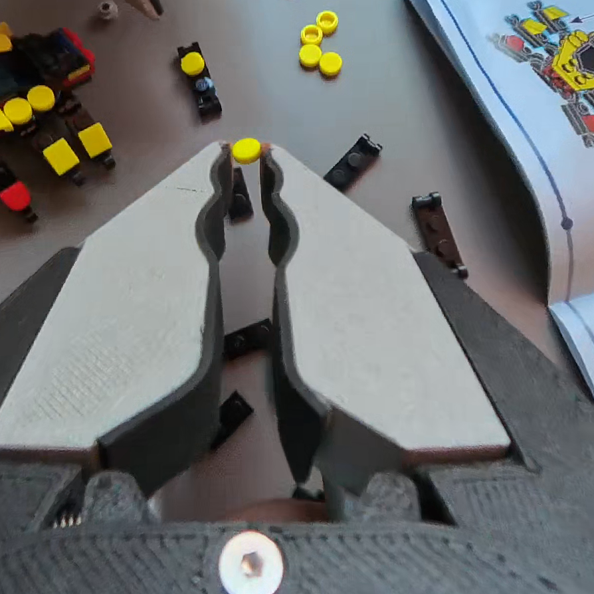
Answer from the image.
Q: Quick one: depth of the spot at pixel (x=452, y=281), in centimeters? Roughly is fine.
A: 9 cm
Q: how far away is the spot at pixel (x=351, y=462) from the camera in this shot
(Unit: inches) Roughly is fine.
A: 3 in
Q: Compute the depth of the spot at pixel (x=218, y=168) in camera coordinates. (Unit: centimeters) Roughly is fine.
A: 12 cm
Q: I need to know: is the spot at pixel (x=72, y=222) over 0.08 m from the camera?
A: yes
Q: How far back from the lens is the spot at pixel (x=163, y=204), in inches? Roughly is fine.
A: 4 in
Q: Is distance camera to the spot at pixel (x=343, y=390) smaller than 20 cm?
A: yes
